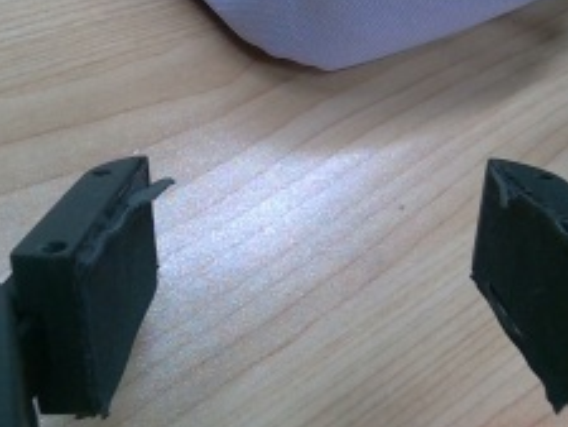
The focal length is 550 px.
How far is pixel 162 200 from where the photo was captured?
0.130 meters

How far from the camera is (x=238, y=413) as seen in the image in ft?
0.369

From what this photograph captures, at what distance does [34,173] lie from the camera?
0.124 meters

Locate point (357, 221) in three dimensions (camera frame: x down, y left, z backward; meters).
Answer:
(0.002, -0.019, -0.142)

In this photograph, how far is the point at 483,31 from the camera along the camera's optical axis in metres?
0.196

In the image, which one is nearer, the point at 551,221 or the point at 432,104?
the point at 551,221

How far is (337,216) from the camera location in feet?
0.465

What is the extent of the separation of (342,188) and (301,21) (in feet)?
0.146

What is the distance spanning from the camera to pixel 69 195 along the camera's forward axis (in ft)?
0.273

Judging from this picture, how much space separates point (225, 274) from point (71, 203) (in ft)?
0.166

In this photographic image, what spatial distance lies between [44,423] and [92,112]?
0.072m

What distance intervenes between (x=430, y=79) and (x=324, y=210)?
0.066 metres

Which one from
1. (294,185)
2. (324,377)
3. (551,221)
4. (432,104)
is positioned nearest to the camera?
(551,221)

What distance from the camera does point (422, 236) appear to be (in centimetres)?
14.6

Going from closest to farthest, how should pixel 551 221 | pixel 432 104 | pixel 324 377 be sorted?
pixel 551 221
pixel 324 377
pixel 432 104

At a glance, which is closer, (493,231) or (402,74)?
(493,231)

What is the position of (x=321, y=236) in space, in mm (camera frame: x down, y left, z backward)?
(6, -9, -137)

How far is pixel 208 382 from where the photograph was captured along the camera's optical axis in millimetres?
114

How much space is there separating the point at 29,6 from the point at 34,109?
0.113 ft

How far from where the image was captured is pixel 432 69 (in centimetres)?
17.9

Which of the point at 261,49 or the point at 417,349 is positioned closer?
the point at 417,349

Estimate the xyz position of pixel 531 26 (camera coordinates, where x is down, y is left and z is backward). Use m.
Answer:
(-0.071, -0.094, -0.206)
